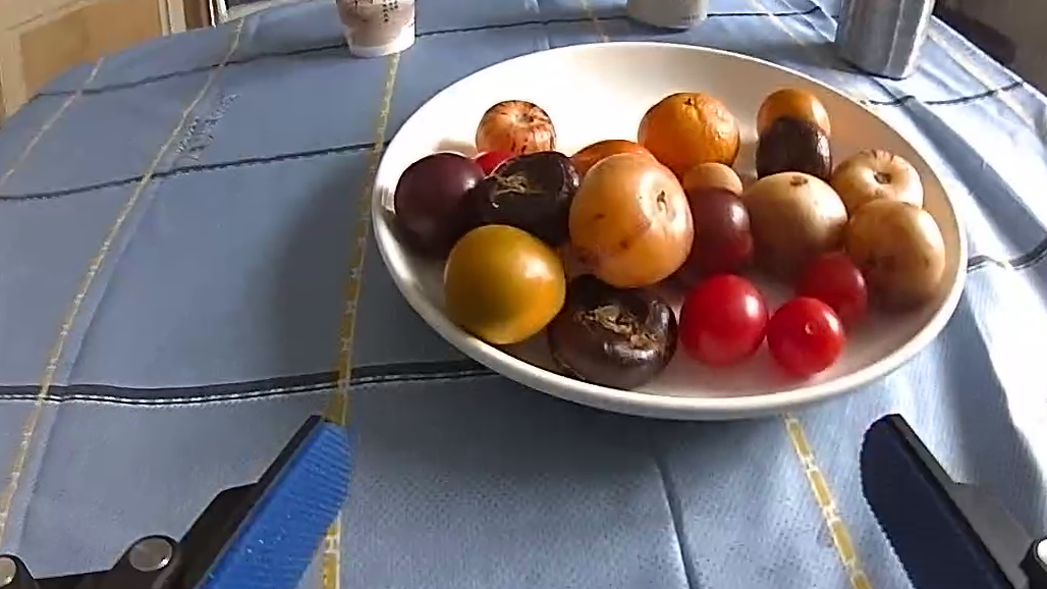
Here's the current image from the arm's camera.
If someone accidentally deleted half the image and the small red tomato at (723, 315) vanished, which half went, right or left?
Answer: right
If we cropped this photo down to only its right half, would the small red tomato at (723, 315) still be in it?
Answer: yes
